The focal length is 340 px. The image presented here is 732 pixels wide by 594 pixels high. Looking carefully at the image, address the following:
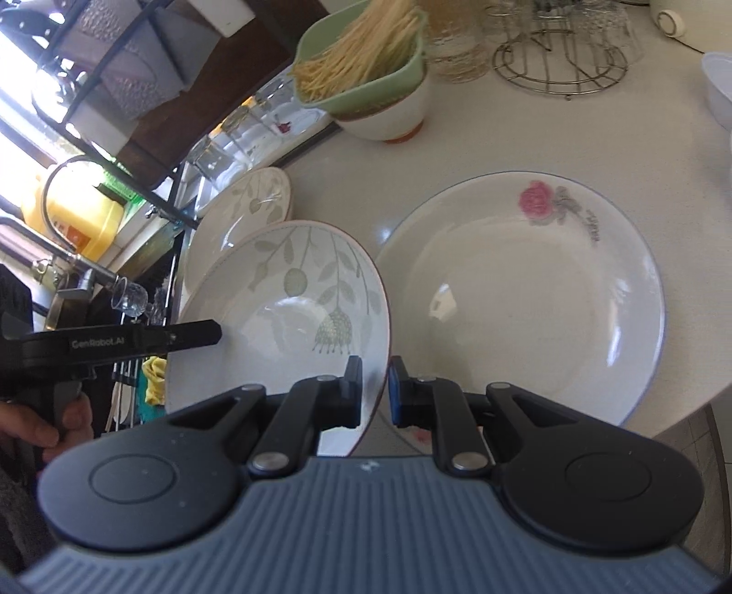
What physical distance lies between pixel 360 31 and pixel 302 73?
81 mm

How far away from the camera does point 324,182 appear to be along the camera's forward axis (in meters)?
0.377

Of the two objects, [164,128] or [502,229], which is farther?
[164,128]

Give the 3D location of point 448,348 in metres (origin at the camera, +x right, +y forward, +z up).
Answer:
(0.055, 0.226, -0.046)

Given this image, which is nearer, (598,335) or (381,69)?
(598,335)

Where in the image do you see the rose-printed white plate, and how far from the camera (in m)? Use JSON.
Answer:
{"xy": [526, 293], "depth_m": 0.215}

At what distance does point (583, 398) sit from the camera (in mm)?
162

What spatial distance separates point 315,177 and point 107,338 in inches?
12.01

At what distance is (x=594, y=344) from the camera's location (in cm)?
17.5

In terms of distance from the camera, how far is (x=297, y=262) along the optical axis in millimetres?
196

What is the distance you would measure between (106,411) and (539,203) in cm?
111.3

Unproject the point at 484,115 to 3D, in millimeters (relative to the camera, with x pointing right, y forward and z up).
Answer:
(121, 308, 175)

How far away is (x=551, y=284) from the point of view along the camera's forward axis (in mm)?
208

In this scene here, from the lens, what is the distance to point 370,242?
30.7cm

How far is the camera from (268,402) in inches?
3.37

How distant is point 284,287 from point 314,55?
0.884 feet

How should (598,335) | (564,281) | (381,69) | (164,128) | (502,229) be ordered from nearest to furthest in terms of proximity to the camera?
(598,335), (564,281), (502,229), (381,69), (164,128)

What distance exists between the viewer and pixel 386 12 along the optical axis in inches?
8.61
